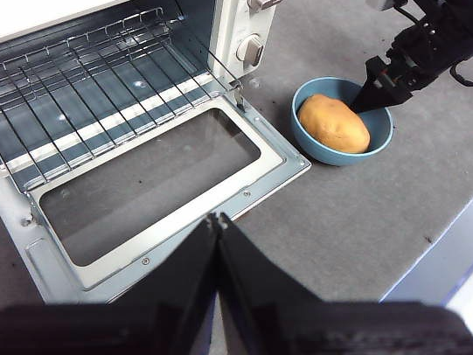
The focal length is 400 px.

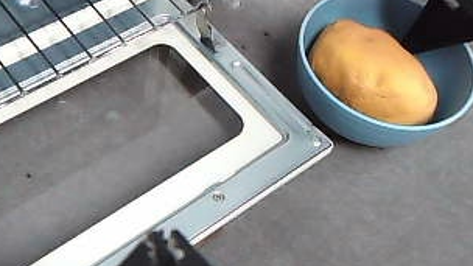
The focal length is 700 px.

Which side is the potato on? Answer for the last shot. Right
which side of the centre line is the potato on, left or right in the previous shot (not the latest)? Right
